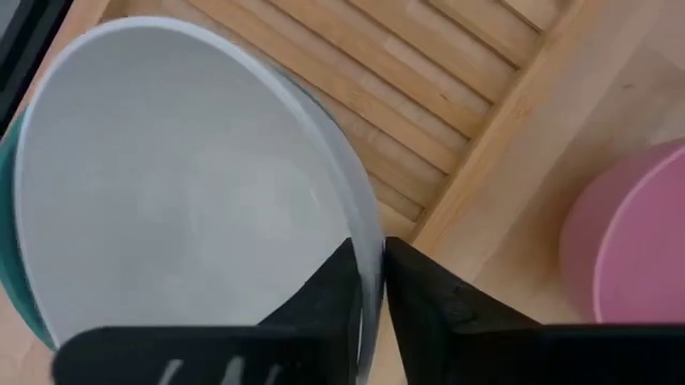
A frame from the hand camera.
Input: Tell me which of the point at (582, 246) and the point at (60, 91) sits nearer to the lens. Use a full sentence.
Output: Between the point at (60, 91) and the point at (582, 246), the nearer to the camera turns out to be the point at (60, 91).
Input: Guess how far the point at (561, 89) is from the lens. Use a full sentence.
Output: The scene depth at the point at (561, 89) is 22.7cm.
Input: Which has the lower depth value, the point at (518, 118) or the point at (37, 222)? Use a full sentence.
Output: The nearer to the camera, of the point at (518, 118) and the point at (37, 222), is the point at (37, 222).
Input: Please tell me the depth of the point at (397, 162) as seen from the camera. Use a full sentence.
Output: The distance between the camera and the point at (397, 162) comes out to 22.2cm.
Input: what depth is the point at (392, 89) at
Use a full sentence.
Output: From the viewpoint of this photo, the point at (392, 89) is 21.7cm away.
